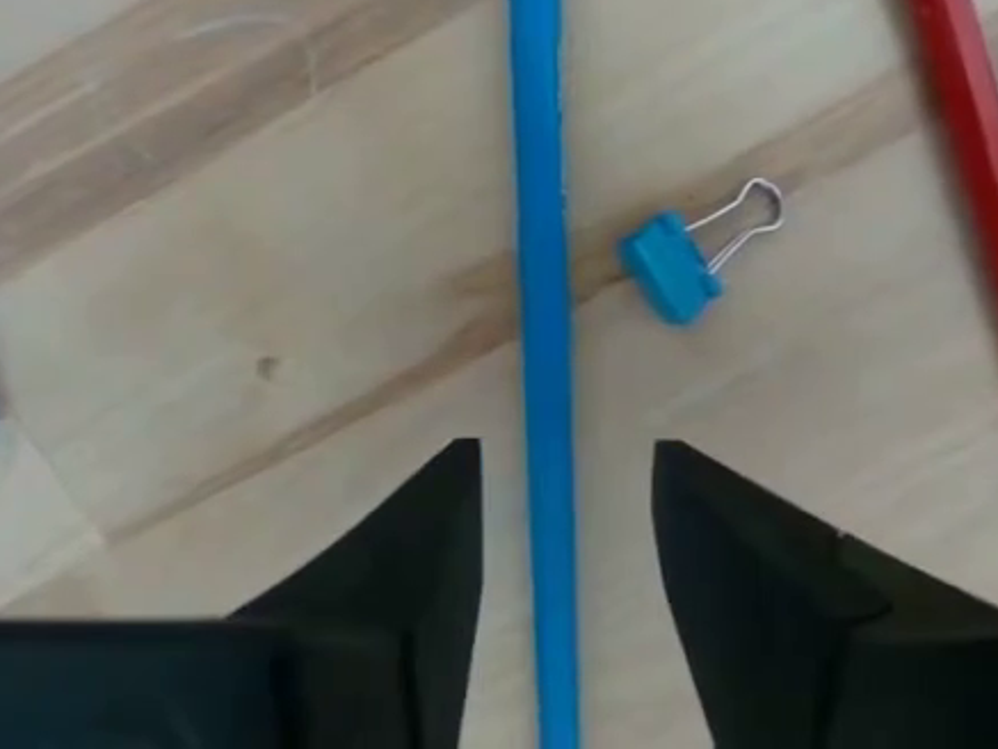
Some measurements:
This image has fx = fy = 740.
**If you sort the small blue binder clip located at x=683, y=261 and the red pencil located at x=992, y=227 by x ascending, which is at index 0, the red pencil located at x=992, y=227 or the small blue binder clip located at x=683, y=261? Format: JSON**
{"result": "the small blue binder clip"}

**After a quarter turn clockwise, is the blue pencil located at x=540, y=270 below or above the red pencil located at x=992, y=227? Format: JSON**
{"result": "above"}

